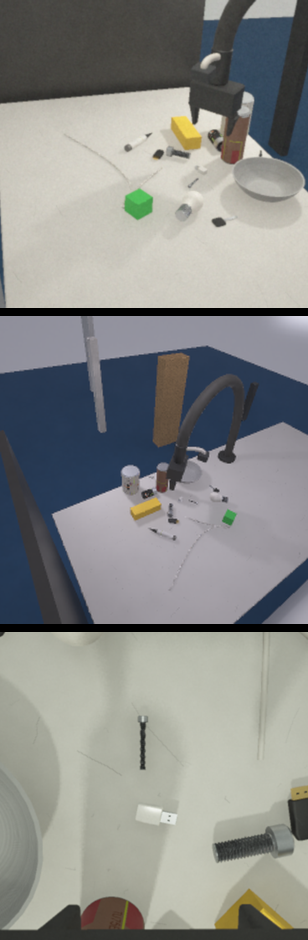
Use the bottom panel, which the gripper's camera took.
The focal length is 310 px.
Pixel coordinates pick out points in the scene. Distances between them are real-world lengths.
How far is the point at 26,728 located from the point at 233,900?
0.690 feet

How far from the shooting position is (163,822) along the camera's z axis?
0.771 ft

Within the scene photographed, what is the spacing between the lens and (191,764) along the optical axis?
24.0cm

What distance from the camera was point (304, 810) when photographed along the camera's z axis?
234 mm

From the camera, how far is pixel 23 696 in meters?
0.234

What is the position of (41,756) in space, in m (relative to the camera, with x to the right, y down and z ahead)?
(-0.084, -0.021, 0.239)

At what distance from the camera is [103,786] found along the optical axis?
241 millimetres

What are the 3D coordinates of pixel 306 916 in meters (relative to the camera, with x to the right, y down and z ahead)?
(0.128, 0.109, 0.254)

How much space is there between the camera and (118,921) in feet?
0.694

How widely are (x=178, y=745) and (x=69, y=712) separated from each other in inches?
3.29

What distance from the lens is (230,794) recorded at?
24.3 centimetres

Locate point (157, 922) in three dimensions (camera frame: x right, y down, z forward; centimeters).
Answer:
(0.3, 11.3, 25.3)

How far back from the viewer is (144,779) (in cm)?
24.1

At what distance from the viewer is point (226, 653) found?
23.2 cm
